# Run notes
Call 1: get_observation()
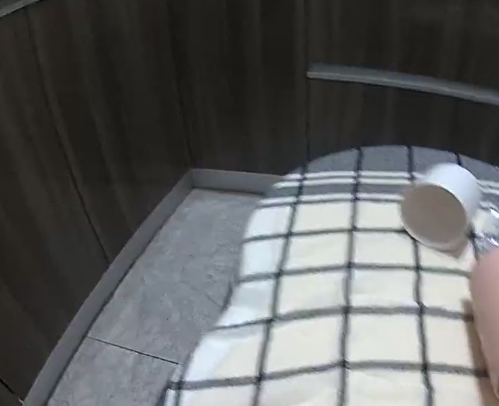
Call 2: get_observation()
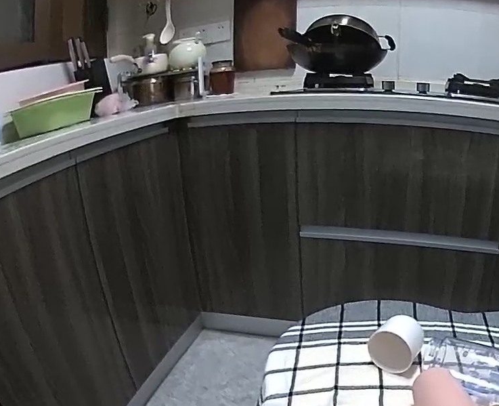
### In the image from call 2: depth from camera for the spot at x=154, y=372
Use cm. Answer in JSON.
{"answer_cm": 120.6}

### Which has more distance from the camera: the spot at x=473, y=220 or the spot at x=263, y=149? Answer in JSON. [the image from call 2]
{"answer": "spot at x=263, y=149"}

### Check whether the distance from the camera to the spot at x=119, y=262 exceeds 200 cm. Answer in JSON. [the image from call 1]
{"answer": false}

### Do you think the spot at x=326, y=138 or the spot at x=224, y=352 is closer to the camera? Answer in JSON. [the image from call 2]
{"answer": "spot at x=326, y=138"}

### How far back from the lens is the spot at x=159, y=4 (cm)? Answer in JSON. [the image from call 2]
{"answer_cm": 171.1}

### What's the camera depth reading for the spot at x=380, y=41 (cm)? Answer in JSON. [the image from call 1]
{"answer_cm": 88.6}

